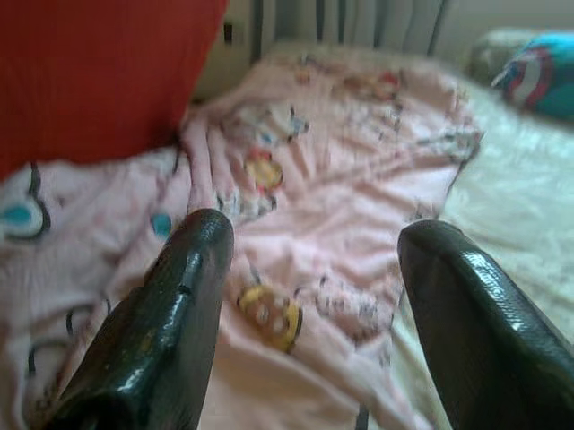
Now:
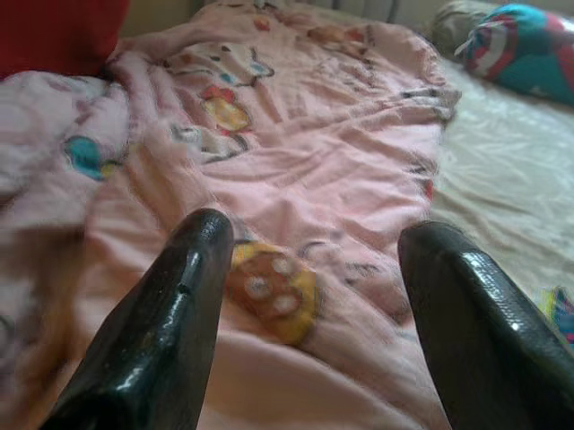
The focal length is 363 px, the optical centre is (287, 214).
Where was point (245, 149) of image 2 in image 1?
[273, 207]
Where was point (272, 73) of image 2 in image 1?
[306, 129]
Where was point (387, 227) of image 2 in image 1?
[374, 269]
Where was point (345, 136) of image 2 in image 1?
[359, 188]
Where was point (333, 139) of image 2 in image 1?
[346, 192]
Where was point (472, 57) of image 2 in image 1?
[508, 88]
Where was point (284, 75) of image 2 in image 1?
[317, 129]
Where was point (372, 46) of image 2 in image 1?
[404, 87]
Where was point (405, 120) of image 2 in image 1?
[418, 167]
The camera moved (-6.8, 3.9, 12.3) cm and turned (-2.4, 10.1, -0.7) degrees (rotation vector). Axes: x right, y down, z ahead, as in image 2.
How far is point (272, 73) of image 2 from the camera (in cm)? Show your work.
Same point in image 1: (306, 129)
Lens distortion: small
With the camera's turn undone = (306, 129) rotated by (2.4, -10.1, 0.7) degrees = (243, 112)
Parallax in y = 112 - 73 = 39 px
Pixels from centre = 112 - 214 = -102 px
Depth = (focal length * move down - pixels from centre * move ahead) / parallax = (363 * 3.9 - (-102) * 12.3) / 39 = (1415.7 - (-1254.6)) / 39 = 2670.3 / 39 = 68.5 cm
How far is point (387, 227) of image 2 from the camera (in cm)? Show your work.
Same point in image 1: (374, 269)
Lens distortion: small
With the camera's turn undone = (374, 269) rotated by (2.4, -10.1, 0.7) degrees = (308, 253)
Parallax in x = 308 - 387 = -79 px
Pixels from centre = 308 - 287 = 21 px
Depth = (focal length * move right - pixels from centre * move ahead) / parallax = (363 * (-6.8) - 21 * 12.3) / (-79) = (-2468.4 - 258.3) / (-79) = -2726.7 / (-79) = 34.5 cm
